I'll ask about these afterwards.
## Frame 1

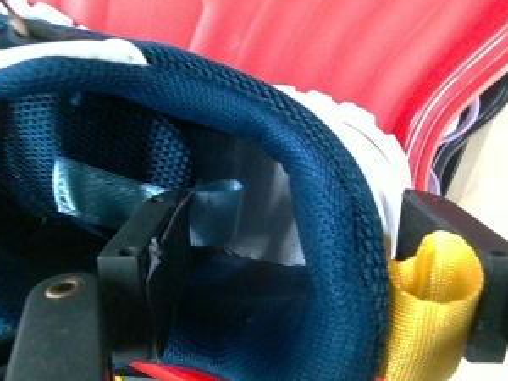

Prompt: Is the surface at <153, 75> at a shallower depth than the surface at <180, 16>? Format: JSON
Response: {"value": true}

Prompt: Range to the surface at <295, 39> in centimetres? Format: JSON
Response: {"value_cm": 15.7}

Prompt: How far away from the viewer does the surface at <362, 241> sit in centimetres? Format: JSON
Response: {"value_cm": 7.2}

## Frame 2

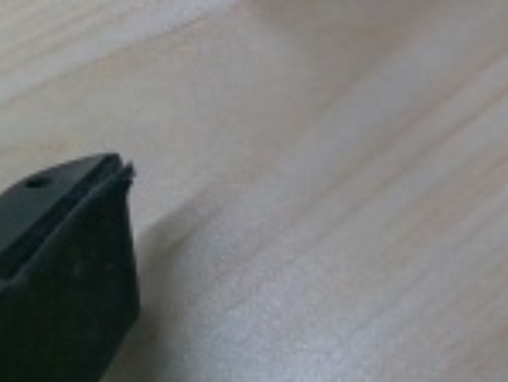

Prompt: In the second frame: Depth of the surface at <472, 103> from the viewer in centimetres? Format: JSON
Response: {"value_cm": 10.8}

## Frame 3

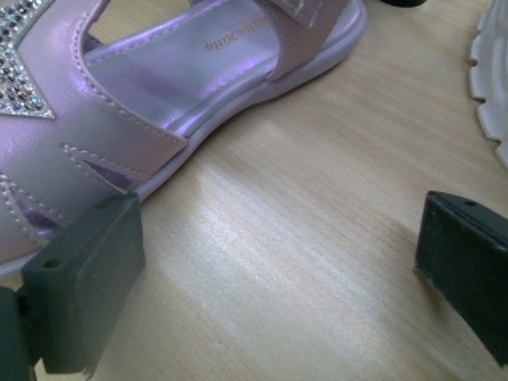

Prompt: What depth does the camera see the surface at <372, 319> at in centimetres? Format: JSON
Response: {"value_cm": 9.5}

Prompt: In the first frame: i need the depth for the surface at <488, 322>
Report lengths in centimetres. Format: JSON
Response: {"value_cm": 7.1}

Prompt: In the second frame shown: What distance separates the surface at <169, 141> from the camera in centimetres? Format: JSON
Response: {"value_cm": 11.3}

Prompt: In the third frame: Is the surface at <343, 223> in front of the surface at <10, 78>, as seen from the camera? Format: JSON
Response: {"value": false}

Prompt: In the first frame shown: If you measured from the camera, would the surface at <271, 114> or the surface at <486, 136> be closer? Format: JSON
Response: {"value": "surface at <271, 114>"}

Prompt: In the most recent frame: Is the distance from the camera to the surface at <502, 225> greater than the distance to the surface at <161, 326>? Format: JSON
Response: {"value": false}

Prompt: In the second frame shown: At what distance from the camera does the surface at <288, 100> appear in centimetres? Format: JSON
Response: {"value_cm": 11.3}

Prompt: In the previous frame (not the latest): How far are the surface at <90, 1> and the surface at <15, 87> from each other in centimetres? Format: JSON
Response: {"value_cm": 1.8}

